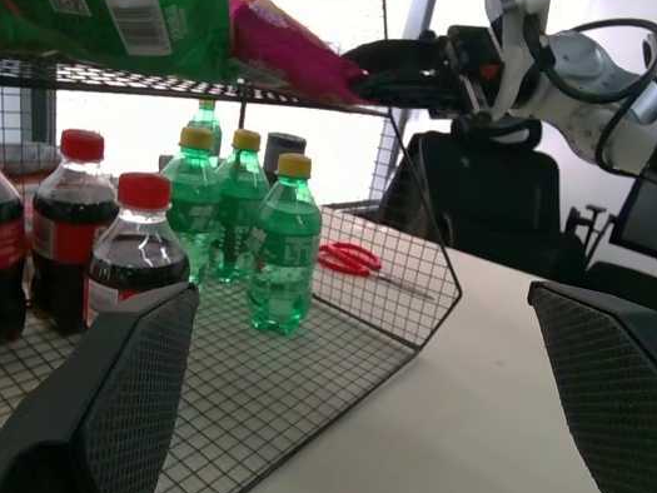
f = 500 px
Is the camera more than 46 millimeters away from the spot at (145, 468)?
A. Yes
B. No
A
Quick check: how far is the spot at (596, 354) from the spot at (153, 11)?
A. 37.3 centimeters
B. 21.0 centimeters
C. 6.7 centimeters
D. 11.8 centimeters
B
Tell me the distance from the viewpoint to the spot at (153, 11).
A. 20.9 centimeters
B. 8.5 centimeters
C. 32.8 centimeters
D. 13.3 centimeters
A
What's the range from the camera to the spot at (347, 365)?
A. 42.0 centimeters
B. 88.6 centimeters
A
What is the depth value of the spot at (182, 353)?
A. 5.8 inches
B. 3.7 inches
B
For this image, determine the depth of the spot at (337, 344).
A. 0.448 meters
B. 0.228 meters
A
